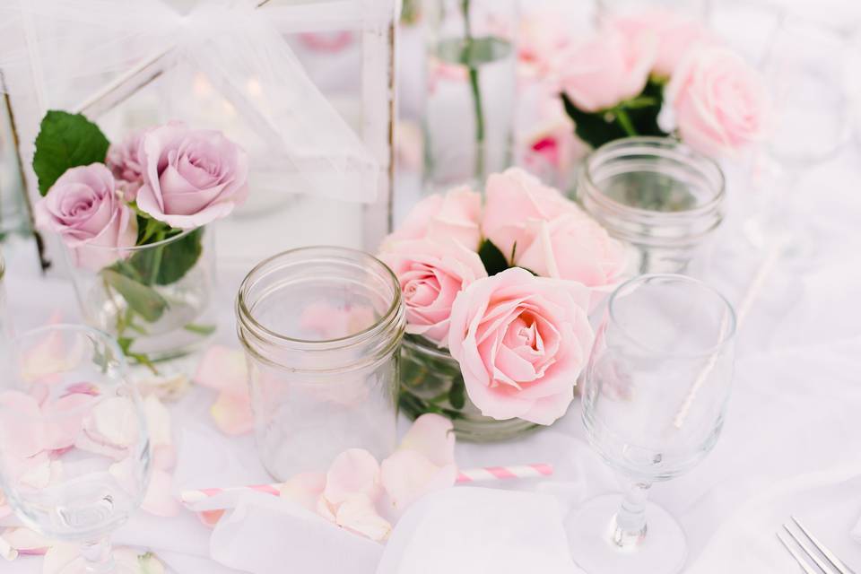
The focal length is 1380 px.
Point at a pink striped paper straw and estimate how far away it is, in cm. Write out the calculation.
Location: (462, 480)
Edges: (179, 496), (551, 469)
Size in pixels = sqrt((551 - 179)^2 + (496 - 469)^2) = 373 px
True size: about 20.0 cm
Distance = focal length * true size / size in pixels = 1380 * 20.0 / 373 = 74.0 cm
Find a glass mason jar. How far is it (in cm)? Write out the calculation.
Location: (320, 356)
Edges: (320, 469), (322, 247)
Size in pixels = sqrt((322 - 320)^2 + (469 - 247)^2) = 222 px
True size: about 12.0 cm
Distance = focal length * true size / size in pixels = 1380 * 12.0 / 222 = 74.6 cm
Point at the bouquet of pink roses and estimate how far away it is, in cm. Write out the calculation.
Location: (498, 300)
Edges: (465, 435), (527, 174)
Size in pixels = sqrt((527 - 465)^2 + (435 - 174)^2) = 268 px
True size: about 13.9 cm
Distance = focal length * true size / size in pixels = 1380 * 13.9 / 268 = 71.6 cm
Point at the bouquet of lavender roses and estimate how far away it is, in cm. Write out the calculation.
Location: (139, 224)
Edges: (83, 117), (175, 355)
Size in pixels = sqrt((175 - 83)^2 + (355 - 117)^2) = 255 px
True size: about 13.8 cm
Distance = focal length * true size / size in pixels = 1380 * 13.8 / 255 = 74.7 cm
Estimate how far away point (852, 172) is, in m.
0.97
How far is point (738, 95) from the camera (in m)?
0.87
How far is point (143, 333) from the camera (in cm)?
79.6
